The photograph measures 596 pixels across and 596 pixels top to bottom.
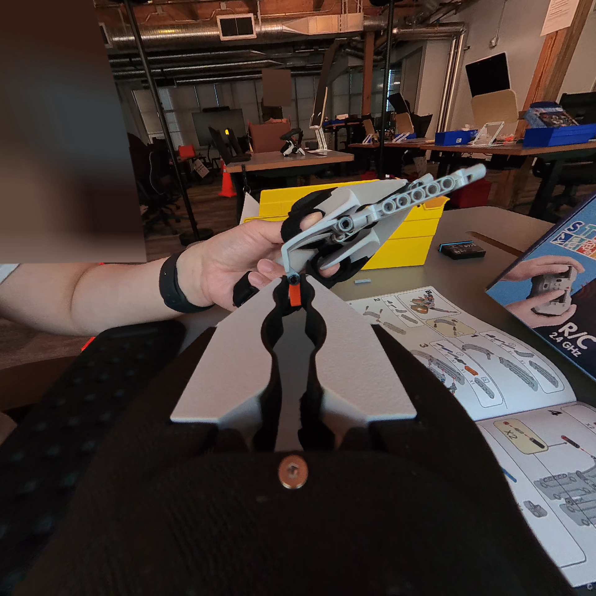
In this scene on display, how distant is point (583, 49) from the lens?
3.643 metres

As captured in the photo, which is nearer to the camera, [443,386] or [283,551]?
[283,551]

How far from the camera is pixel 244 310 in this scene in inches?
4.08

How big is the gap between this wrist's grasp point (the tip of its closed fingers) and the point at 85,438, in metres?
0.190

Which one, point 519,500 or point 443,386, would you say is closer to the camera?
point 443,386

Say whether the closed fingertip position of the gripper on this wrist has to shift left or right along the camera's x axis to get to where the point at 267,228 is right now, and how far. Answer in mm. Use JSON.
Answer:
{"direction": "left", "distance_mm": 25}

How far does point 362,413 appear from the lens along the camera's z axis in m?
0.065

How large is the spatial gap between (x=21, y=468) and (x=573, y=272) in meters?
0.430

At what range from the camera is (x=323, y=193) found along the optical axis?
0.213m

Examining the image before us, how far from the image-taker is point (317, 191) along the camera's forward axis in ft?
0.721

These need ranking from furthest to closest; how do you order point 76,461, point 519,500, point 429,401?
point 76,461 → point 519,500 → point 429,401

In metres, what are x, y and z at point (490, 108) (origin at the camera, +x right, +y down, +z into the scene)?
(1.435, -1.410, 1.863)

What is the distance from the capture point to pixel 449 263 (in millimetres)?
396

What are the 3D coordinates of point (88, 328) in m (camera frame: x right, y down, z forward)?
(-0.248, 0.036, 0.297)

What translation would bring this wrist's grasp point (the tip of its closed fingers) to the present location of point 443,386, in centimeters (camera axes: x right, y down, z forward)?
(4.3, 3.9, -8.1)

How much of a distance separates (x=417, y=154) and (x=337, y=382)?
3491 mm

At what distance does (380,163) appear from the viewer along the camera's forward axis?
9.515ft

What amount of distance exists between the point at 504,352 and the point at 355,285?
0.190 m

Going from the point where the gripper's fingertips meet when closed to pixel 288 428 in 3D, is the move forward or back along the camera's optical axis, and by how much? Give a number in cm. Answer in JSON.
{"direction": "forward", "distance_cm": 4.0}

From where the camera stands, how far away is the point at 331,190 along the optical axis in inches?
8.11

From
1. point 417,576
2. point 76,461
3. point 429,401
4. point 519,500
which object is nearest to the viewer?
point 417,576

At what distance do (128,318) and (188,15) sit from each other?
7482 millimetres

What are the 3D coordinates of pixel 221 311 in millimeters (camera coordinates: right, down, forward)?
(-103, 19, 337)

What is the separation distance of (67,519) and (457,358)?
0.806ft

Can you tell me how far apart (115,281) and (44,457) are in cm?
17.1

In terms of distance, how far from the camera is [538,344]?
0.236m

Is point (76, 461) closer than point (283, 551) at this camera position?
No
